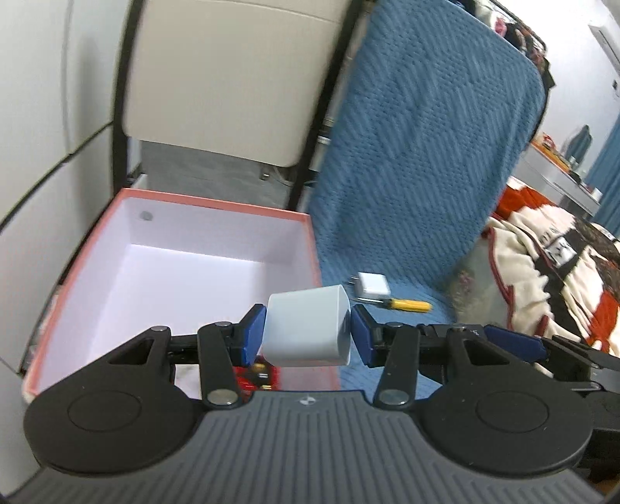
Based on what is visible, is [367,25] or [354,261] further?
[354,261]

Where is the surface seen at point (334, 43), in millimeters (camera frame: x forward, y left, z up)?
(353, -37, 288)

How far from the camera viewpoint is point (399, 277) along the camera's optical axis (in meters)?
0.614

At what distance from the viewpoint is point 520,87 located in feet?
1.219

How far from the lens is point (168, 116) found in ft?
1.322

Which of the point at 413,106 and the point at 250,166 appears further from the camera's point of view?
the point at 250,166

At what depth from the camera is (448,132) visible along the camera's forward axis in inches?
16.90

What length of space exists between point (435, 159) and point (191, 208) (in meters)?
0.418

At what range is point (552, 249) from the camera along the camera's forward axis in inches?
20.40

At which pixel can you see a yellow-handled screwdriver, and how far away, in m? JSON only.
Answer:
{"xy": [406, 305], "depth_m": 0.560}

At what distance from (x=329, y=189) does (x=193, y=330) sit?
305mm

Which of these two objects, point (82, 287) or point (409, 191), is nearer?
point (82, 287)

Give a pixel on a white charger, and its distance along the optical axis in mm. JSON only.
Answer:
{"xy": [372, 286], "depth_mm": 556}

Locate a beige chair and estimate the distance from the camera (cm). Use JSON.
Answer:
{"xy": [233, 69], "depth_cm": 37.2}

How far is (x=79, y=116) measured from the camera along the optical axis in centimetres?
40.3

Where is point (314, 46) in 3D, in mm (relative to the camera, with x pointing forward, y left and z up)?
(356, -7, 284)

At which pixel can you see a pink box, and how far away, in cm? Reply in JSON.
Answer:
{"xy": [217, 205], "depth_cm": 45.8}

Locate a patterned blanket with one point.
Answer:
[562,263]

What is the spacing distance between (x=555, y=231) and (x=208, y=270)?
784mm

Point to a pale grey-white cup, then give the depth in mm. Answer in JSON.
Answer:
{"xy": [308, 325], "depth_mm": 132}

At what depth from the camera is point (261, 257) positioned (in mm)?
538

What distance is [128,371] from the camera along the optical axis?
63mm

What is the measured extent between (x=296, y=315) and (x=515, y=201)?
0.732 m
